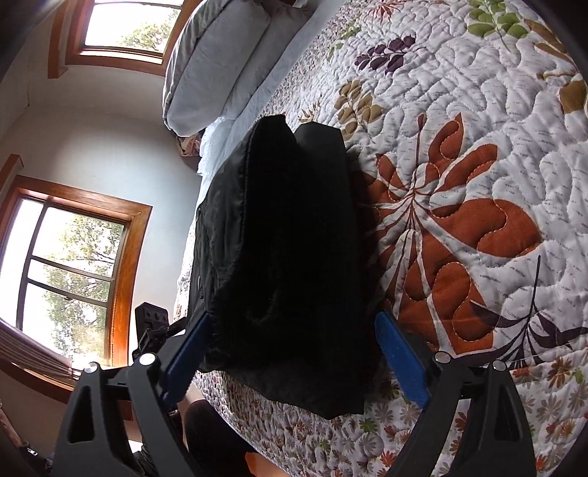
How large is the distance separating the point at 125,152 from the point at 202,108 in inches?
56.56

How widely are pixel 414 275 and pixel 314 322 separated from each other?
6.1 centimetres

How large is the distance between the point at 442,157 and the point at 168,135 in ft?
8.130

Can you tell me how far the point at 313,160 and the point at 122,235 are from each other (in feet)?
6.174

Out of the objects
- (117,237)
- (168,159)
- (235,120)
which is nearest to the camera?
(235,120)

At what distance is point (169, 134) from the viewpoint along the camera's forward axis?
184.6cm

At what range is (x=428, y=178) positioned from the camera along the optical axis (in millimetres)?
110

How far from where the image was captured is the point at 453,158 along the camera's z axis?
9.6cm

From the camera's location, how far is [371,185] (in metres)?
0.152

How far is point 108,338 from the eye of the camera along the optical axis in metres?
1.086

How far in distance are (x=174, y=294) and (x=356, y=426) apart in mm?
1666

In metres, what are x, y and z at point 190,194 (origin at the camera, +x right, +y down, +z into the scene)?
(-0.917, -0.491, 1.829)

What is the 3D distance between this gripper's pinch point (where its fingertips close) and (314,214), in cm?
5.8

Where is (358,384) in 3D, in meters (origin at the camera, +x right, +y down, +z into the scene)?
(0.037, 0.077, 0.108)

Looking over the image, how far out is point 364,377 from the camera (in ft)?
0.383

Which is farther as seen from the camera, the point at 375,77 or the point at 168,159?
the point at 168,159

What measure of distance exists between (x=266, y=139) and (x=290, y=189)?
34 millimetres

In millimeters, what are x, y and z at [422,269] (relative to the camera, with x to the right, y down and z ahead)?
(68, 11, 105)

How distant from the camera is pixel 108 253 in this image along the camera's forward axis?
132.4 cm

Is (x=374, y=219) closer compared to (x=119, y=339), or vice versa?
(x=374, y=219)

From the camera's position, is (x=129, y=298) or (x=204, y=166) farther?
(x=129, y=298)

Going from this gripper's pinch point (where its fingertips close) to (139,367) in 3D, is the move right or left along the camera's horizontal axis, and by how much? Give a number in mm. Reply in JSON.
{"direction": "left", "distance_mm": 58}

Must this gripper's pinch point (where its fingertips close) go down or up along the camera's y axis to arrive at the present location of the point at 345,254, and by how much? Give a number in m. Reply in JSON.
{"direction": "up", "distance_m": 0.033}

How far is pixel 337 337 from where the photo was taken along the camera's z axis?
114mm

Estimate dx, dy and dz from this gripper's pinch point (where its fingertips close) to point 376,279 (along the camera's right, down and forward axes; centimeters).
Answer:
(5.1, -1.8, 0.4)

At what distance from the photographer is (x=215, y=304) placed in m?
0.109

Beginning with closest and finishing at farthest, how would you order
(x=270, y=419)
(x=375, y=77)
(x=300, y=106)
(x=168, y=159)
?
(x=375, y=77) → (x=270, y=419) → (x=300, y=106) → (x=168, y=159)
